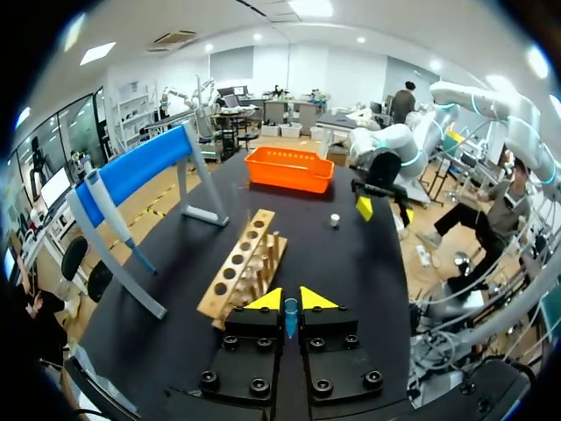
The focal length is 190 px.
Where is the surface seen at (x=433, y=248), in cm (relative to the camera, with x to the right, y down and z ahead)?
(142.5, 28.7, 142.8)

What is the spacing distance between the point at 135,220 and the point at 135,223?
1.98 inches

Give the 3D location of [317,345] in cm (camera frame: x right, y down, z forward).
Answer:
(1.2, 5.5, 6.8)

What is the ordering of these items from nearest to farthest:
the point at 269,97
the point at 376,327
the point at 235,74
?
the point at 376,327
the point at 269,97
the point at 235,74

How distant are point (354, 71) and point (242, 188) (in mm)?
5151

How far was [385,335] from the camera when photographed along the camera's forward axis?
266mm

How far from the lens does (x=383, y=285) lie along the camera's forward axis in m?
0.35

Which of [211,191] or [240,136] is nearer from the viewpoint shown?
[211,191]

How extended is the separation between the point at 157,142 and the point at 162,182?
246.0 cm

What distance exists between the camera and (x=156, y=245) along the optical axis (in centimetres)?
40.4

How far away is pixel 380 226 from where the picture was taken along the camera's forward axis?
49.9cm

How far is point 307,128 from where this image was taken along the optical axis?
359.0cm

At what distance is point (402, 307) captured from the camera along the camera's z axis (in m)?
0.31

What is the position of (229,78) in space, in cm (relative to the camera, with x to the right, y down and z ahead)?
(-186.4, -436.0, 430.7)

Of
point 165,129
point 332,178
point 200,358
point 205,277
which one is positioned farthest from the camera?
point 165,129

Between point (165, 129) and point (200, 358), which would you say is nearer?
point (200, 358)

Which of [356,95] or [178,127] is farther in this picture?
[356,95]

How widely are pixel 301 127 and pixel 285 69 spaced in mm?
2237

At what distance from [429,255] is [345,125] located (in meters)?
1.45

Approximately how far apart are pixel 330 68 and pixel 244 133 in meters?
3.39

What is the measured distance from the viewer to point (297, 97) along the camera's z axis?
4.32m

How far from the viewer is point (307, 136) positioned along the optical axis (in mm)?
3676

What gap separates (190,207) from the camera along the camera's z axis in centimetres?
50.1
